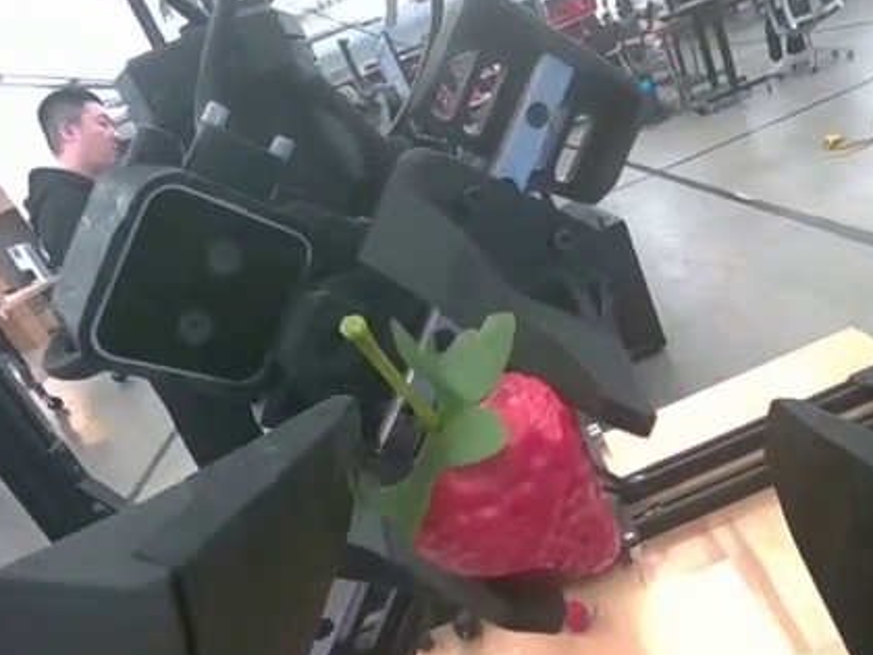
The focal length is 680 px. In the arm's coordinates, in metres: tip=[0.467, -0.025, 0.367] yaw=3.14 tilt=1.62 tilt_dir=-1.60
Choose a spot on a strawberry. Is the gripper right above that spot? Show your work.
Strawberry: at (497, 504)
Spot straight below the gripper: (579, 435)
Gap right in the picture ≈ -0.013 m
Gap up in the picture ≈ -0.016 m
Picture right, in the arm's axes = (cos(yaw), sin(yaw)) = (cos(3.14), sin(3.14)) = (-1.000, 0.002)
Picture up, in the arm's axes = (-sin(yaw), cos(yaw)) = (-0.002, -1.000)
Move = gap right · picture right + gap up · picture up = -0.013 · (-1.000, 0.002) + (-0.016) · (-0.002, -1.000) = (0.013, 0.016) m
New position = tip + move = (0.467, -0.025) + (0.013, 0.016) = (0.480, -0.009) m
Distance to move = √(0.013² + 0.016²) = 0.021 m
Lined up (within 0.02 m)? 0.021 ≥ 0.02, so no
